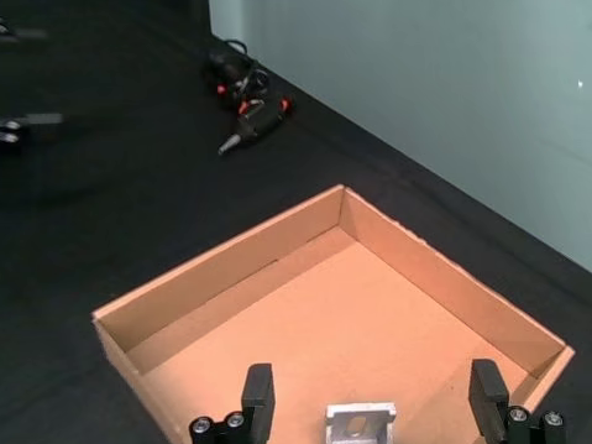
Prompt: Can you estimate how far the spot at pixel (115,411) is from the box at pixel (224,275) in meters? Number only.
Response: 0.103

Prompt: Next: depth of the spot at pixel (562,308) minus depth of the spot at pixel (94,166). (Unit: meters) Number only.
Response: -0.078

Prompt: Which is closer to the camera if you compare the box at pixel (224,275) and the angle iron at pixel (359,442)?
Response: angle iron

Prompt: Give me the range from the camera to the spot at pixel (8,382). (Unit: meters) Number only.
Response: 0.286

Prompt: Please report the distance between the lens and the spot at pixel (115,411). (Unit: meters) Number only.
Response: 0.278

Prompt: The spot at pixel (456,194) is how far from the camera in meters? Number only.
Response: 0.450

